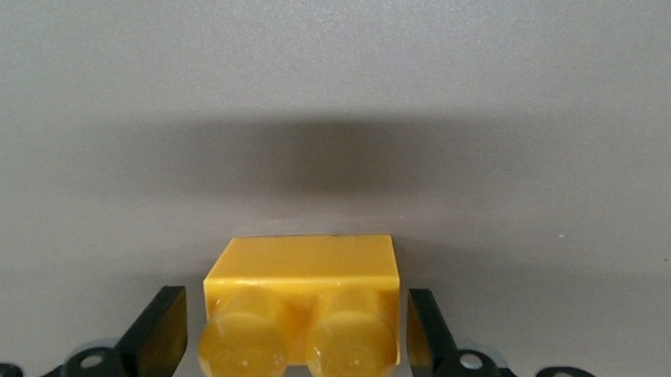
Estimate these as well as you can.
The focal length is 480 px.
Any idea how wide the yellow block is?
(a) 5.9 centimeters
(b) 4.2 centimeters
(a)
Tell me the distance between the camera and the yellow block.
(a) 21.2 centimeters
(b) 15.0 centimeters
(b)
